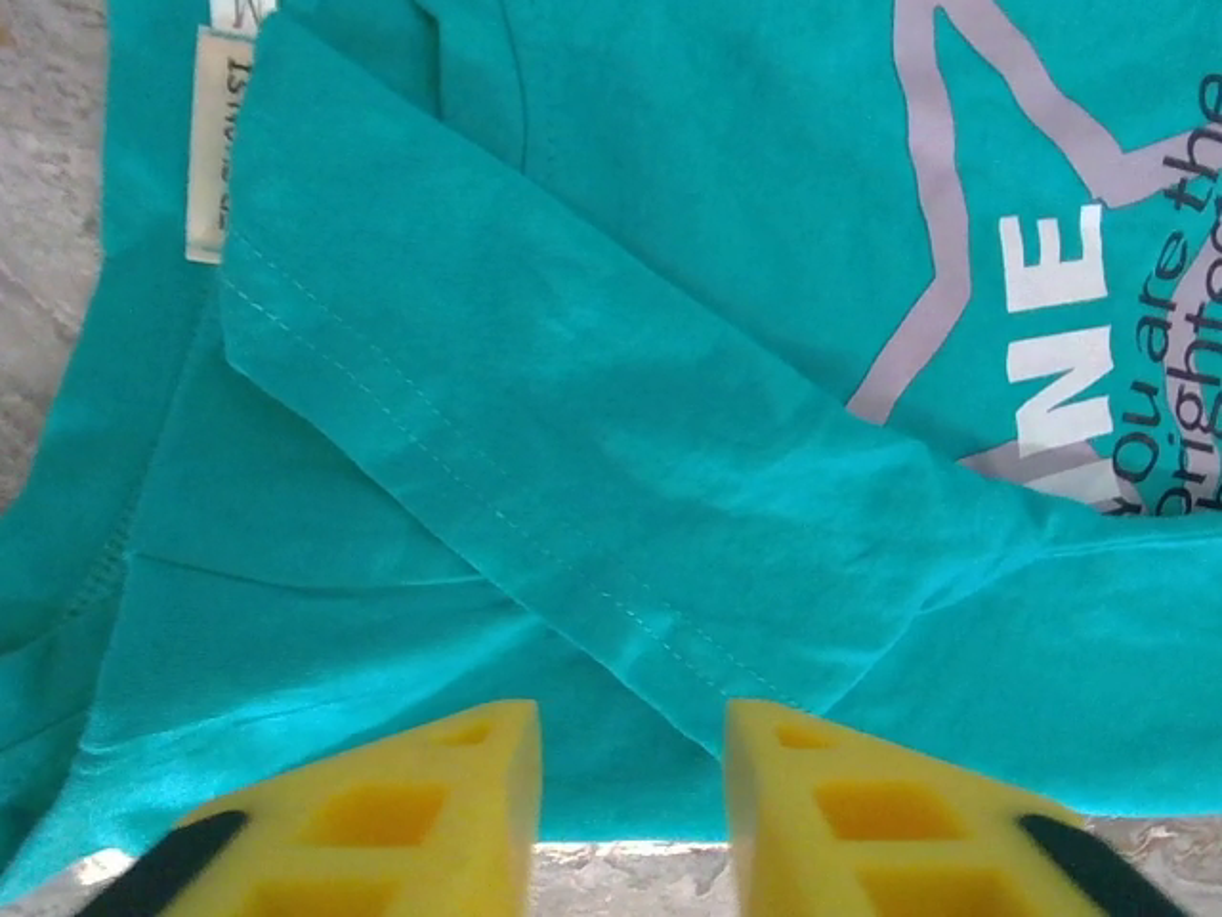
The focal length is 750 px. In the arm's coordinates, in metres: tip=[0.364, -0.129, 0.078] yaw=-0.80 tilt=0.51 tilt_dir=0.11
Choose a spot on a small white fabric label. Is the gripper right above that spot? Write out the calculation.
Small white fabric label: pixel (222, 56)
Spot straight below the gripper: (541, 630)
Error right in the image: about -0.054 m
Error up in the image: about 0.102 m
Image right, in the arm's axes = (cos(yaw), sin(yaw)) = (cos(-0.80), sin(-0.80)) = (0.697, -0.717)
Image up, in the arm's axes = (-sin(yaw), cos(yaw)) = (0.717, 0.697)
Move = error right * image right + error up * image up = -0.054 * (0.697, -0.717) + 0.102 * (0.717, 0.697) = (0.035, 0.110) m
New position = tip + move = (0.364, -0.129) + (0.035, 0.110) = (0.399, -0.019) m
Distance to move = sqrt(0.035^2 + 0.110^2) = 0.115 m
Lined up (within 0.02 m)? 0.115 >= 0.02, so no
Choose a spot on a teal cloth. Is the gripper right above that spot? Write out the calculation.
Teal cloth: pixel (493, 428)
Spot straight below the gripper: (541, 630)
Error right in the image: about -0.008 m
Error up in the image: about 0.039 m
Image right, in the arm's axes = (cos(yaw), sin(yaw)) = (cos(-0.80), sin(-0.80)) = (0.697, -0.717)
Image up, in the arm's axes = (-sin(yaw), cos(yaw)) = (0.717, 0.697)
Move = error right * image right + error up * image up = -0.008 * (0.697, -0.717) + 0.039 * (0.717, 0.697) = (0.022, 0.033) m
New position = tip + move = (0.364, -0.129) + (0.022, 0.033) = (0.386, -0.096) m
Distance to move = sqrt(0.022^2 + 0.033^2) = 0.040 m
Lined up (within 0.02 m)? 0.040 >= 0.02, so no
